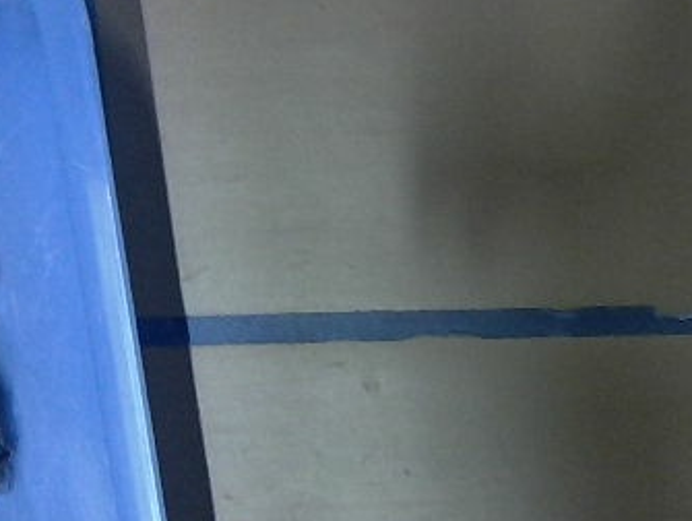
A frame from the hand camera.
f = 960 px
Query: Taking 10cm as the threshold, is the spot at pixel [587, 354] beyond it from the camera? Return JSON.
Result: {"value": true}
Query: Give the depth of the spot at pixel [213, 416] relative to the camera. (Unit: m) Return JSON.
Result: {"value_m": 0.327}
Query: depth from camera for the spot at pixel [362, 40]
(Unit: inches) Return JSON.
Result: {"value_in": 11.6}
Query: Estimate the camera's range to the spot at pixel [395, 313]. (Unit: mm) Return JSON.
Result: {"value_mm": 313}
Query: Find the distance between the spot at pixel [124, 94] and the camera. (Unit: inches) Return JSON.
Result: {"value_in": 12.1}
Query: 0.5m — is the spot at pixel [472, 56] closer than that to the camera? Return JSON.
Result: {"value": true}
